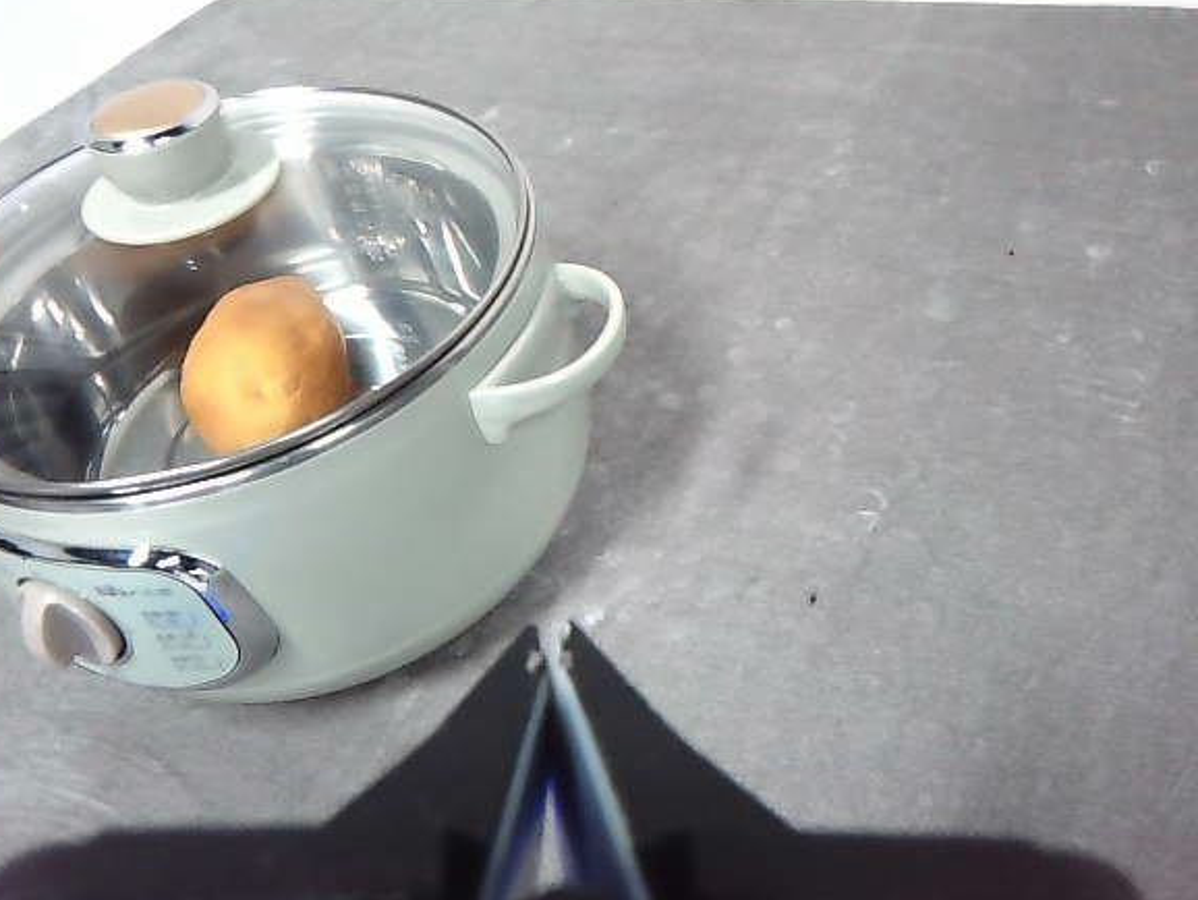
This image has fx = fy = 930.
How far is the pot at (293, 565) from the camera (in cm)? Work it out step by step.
Physical span ≈ 22.7 cm
Opposite edges: (11, 586), (522, 177)
Span in the image = √((522 − 11)² + (586 − 177)²) = 655 px
Depth = focal length × physical span ÷ span in the image = 930 × 22.7 ÷ 655 = 32.2 cm
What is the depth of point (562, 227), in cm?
57.3
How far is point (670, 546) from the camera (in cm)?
39.7
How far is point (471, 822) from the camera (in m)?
0.079
